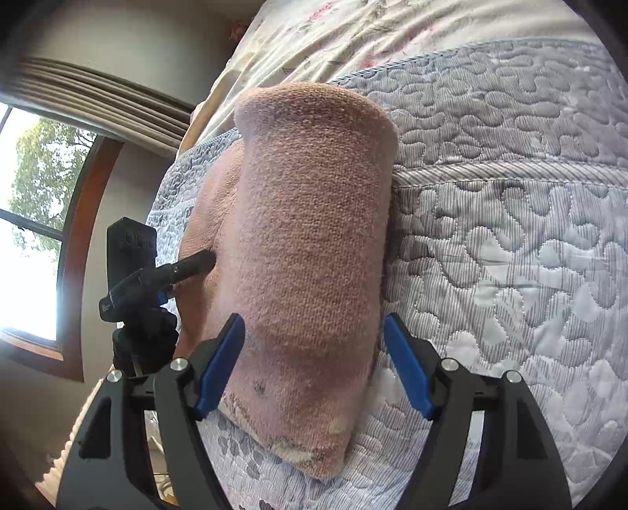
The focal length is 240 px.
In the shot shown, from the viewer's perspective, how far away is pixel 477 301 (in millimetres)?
114

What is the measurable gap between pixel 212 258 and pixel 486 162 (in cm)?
23.9

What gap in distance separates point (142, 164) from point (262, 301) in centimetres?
135.3

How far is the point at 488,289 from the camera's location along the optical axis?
112 millimetres

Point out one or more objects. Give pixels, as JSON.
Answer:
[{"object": "window", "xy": [28, 219]}]

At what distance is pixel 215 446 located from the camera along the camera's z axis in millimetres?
211

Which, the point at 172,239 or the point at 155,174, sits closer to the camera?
the point at 172,239

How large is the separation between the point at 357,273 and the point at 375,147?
7.6cm

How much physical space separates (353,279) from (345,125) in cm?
8.7

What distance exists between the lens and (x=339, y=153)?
0.407 ft

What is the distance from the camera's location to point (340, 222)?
126mm

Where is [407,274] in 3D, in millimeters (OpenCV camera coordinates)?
(62, 12, 151)

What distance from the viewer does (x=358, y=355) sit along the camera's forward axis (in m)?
0.132

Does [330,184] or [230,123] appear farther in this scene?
[230,123]

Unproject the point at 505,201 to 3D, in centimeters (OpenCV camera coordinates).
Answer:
(12.1, -3.5, 11.4)

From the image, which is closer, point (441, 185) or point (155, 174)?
point (441, 185)

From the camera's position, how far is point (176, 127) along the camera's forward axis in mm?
992

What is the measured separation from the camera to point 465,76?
0.145 m
